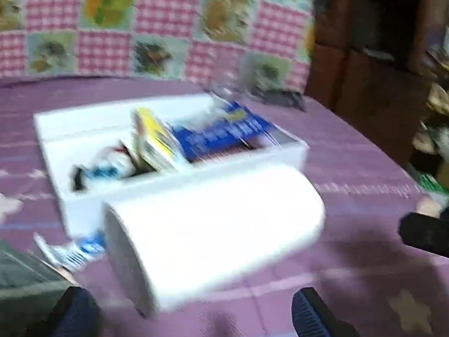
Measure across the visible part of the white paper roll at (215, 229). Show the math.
Actual size ≈ 6.5 cm
Edges: (204, 182), (228, 282)
Size in the image = √((228 - 204)² + (282 - 182)²) = 103 px
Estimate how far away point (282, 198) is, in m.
0.201
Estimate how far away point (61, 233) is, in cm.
23.3
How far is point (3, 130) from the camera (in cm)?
39.7
